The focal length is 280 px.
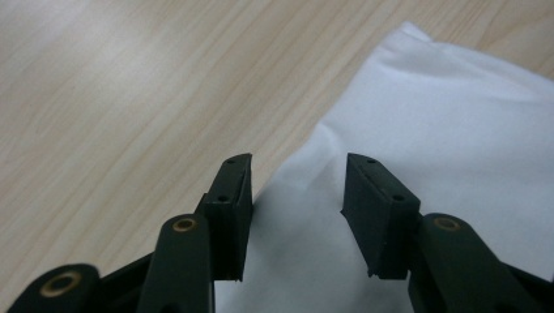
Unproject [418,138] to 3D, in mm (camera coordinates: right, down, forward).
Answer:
(61, -8, 121)

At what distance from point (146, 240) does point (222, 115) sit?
72 mm

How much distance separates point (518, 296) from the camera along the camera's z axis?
4.8cm

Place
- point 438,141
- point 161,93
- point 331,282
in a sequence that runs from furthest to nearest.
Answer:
1. point 161,93
2. point 438,141
3. point 331,282

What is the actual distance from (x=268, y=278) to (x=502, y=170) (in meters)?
0.099

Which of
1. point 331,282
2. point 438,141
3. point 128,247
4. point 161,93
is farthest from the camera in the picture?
point 161,93

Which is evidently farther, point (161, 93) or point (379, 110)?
point (161, 93)

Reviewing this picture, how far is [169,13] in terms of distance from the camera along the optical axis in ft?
0.574

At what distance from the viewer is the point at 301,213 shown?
0.103 meters

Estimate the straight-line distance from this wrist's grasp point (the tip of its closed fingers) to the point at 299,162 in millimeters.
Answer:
5

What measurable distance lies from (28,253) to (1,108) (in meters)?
0.104

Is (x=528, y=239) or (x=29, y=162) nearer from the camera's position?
(x=528, y=239)

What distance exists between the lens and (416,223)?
0.070 metres

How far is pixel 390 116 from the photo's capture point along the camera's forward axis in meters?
0.125

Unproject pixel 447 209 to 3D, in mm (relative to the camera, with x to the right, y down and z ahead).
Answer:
(68, 21, 113)

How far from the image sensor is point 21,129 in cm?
17.9

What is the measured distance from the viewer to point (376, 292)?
9.0 centimetres

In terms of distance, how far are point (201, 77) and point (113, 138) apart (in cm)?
6.1

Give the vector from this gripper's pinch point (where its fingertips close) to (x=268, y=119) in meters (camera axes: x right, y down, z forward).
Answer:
(-0.014, -0.026, 0.024)

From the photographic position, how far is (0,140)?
0.180 metres

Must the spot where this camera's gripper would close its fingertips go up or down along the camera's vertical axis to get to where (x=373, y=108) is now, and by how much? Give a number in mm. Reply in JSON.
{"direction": "up", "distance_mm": 29}

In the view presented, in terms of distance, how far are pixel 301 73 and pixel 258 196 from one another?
6.6cm

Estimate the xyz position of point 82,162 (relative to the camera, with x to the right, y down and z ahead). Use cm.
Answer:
(-11.0, 0.3, 16.0)

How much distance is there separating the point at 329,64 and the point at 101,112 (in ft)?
0.440

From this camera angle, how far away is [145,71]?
167 mm

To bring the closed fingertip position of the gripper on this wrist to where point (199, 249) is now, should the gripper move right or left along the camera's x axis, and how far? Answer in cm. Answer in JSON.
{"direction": "left", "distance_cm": 2.6}

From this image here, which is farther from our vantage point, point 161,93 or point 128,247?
point 161,93
